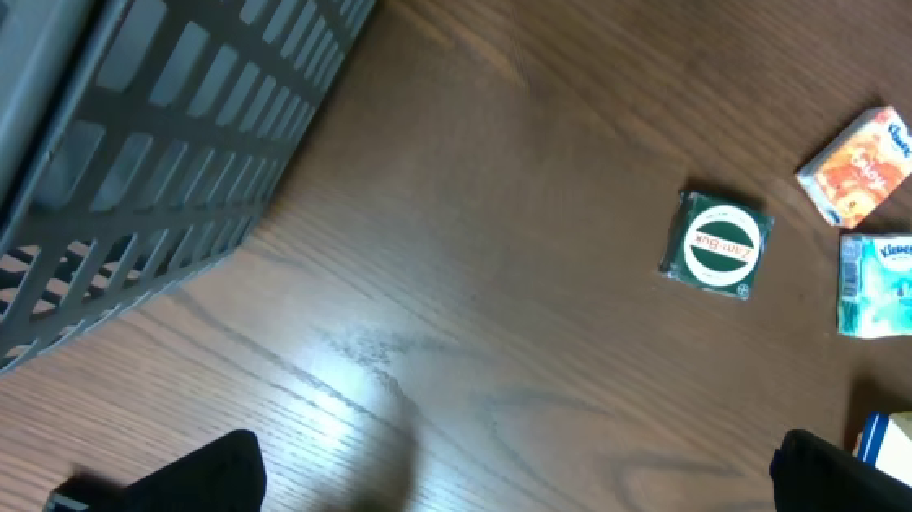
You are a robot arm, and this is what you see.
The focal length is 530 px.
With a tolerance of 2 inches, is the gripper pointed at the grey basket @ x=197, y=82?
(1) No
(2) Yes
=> 1
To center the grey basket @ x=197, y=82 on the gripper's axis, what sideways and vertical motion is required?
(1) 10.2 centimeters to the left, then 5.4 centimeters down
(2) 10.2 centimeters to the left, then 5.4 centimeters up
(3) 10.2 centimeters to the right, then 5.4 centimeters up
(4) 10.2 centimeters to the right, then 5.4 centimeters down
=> 2
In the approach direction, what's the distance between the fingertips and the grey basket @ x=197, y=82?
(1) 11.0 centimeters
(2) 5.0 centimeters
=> 1
